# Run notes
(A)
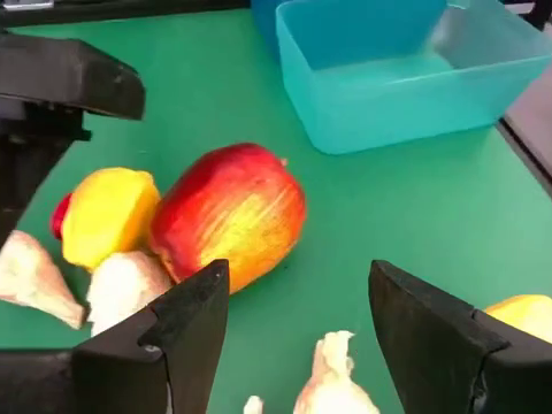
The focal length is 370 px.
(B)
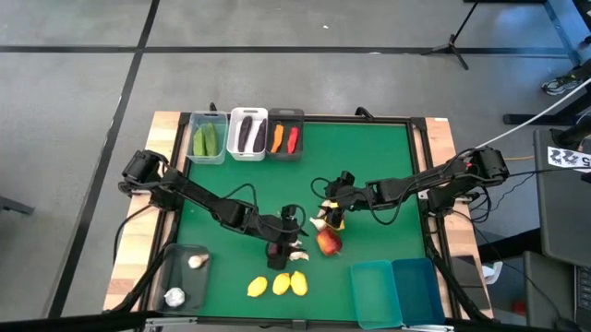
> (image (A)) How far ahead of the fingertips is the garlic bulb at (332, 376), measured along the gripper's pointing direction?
0.038 metres
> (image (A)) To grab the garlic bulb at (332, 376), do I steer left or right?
right
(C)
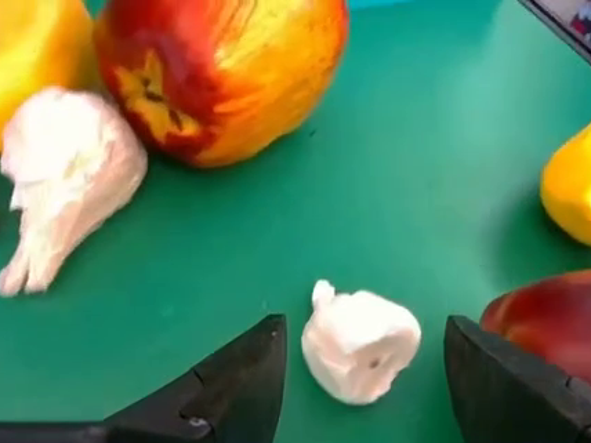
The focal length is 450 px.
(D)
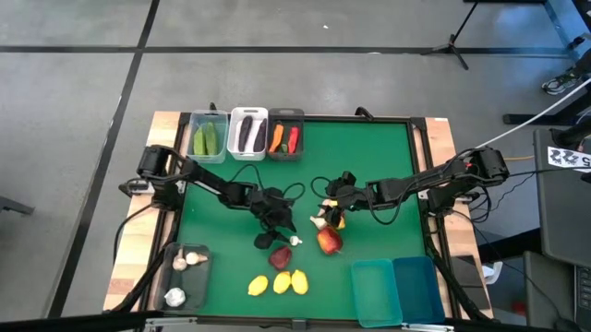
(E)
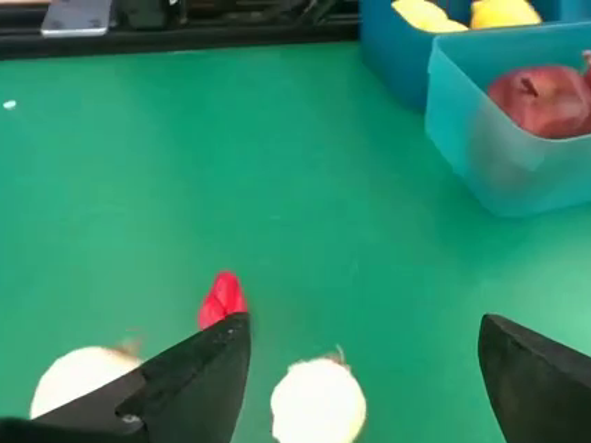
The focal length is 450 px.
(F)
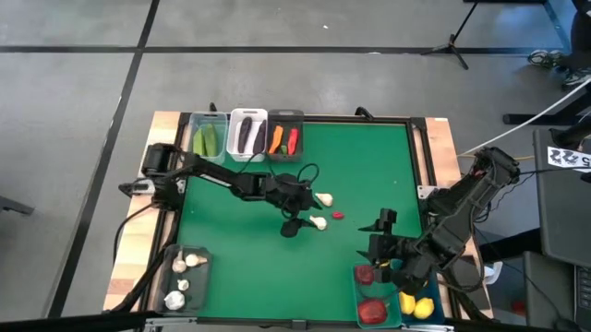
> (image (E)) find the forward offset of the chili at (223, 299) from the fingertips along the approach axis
0.099 metres
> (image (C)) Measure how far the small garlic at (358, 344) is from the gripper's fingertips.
0.011 metres
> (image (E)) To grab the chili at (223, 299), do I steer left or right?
left
